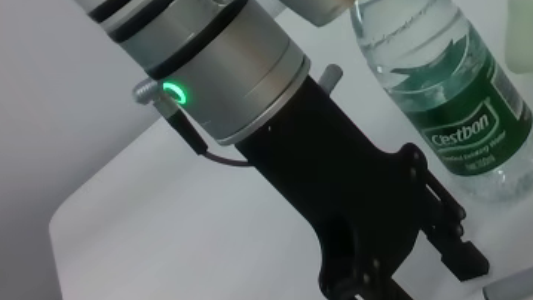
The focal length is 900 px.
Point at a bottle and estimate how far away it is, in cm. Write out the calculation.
Pixel: (426, 54)
Endpoints: (404, 113), (487, 49)
Apparent size = √((487 - 404)² + (113 - 49)²) = 105 px
Actual size ≈ 5.6 cm
Depth = focal length · actual size / apparent size = 900 · 5.6 / 105 = 48.0 cm
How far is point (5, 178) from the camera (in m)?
0.866
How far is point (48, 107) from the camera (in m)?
0.868
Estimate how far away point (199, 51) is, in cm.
38.2
